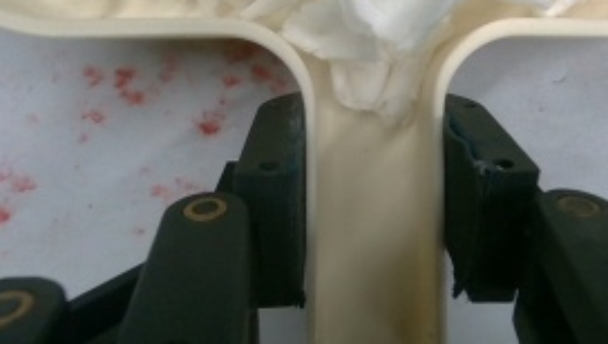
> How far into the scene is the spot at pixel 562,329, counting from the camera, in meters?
0.058 meters.
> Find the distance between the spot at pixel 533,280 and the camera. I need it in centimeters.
6.3 centimeters.
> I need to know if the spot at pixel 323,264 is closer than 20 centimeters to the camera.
Yes.
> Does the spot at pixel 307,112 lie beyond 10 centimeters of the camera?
No.
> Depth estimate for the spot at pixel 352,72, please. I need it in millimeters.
87 millimeters.
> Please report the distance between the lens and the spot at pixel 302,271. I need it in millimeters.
73 millimeters.
